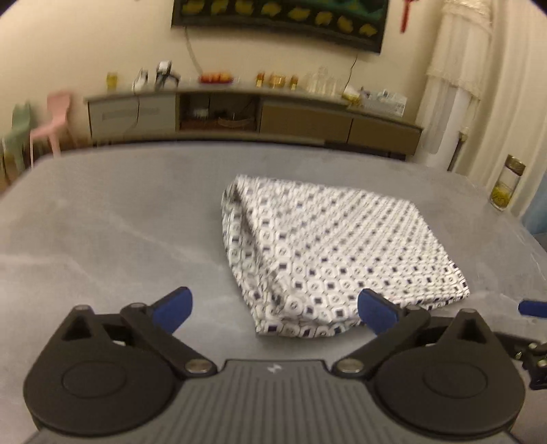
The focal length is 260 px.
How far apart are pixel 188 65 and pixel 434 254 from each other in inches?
69.34

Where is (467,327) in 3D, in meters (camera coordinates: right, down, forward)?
(0.070, 0.035, 0.069)

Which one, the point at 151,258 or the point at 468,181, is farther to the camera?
the point at 468,181

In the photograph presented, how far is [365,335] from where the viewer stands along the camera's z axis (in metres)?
0.21

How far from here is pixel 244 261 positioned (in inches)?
9.36

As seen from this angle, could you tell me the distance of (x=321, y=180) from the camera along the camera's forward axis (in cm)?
44.7

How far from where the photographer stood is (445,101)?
4.423ft

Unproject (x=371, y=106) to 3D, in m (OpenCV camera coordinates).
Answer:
(0.692, -0.911, 1.612)

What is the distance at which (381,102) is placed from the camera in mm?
1601

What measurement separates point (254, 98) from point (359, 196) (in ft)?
4.56

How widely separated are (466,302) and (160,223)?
0.41m

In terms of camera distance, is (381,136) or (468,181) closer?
(468,181)

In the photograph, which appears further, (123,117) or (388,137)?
(388,137)

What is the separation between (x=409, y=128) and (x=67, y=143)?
2.54 m

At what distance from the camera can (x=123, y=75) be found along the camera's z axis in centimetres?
130.0

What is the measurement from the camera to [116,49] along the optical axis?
3.780 feet

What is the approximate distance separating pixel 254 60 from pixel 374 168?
4.582ft

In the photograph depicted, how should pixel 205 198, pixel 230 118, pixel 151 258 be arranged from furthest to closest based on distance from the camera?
1. pixel 230 118
2. pixel 205 198
3. pixel 151 258

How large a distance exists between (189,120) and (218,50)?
0.54 meters

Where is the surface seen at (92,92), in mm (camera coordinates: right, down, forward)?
(-1347, -1026, 1298)

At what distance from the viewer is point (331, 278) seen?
0.23 m

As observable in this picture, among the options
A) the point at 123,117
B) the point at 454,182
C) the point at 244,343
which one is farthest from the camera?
the point at 123,117

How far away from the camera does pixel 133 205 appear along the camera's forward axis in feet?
1.03
